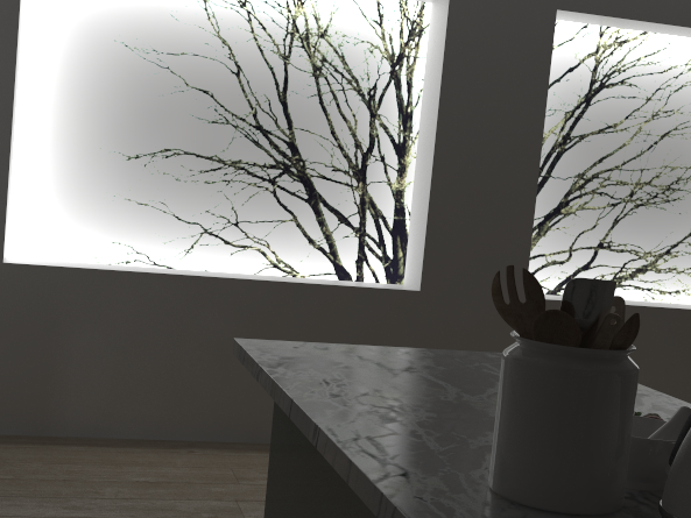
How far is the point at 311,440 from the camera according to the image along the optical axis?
1670 mm

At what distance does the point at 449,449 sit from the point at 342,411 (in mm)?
252

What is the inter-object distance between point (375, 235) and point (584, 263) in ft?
3.54

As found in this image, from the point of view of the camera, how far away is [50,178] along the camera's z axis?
174 inches

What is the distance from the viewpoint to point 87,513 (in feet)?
10.6

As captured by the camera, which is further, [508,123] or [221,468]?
[508,123]

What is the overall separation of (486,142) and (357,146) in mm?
618

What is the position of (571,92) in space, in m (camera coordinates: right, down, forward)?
(1.08, -0.80, 5.02)

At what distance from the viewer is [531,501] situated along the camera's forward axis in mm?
1306

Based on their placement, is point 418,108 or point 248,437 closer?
point 248,437

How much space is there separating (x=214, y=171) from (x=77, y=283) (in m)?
0.86

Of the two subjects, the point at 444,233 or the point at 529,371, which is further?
the point at 444,233

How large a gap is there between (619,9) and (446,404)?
10.4 feet

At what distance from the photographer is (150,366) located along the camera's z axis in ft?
13.8

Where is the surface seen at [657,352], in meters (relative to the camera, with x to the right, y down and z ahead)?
(1.43, 0.43, 4.81)

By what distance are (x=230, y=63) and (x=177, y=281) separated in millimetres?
1047

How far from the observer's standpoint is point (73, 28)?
4390mm

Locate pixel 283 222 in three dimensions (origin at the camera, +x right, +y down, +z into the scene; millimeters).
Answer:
(-283, -165, 4708)

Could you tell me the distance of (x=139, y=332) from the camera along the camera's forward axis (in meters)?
4.18

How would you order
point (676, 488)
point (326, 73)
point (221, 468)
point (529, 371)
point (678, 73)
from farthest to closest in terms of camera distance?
point (678, 73), point (326, 73), point (221, 468), point (529, 371), point (676, 488)

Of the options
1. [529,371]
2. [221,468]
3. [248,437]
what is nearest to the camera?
[529,371]

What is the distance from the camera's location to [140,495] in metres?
3.47

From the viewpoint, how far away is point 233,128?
4.61 metres
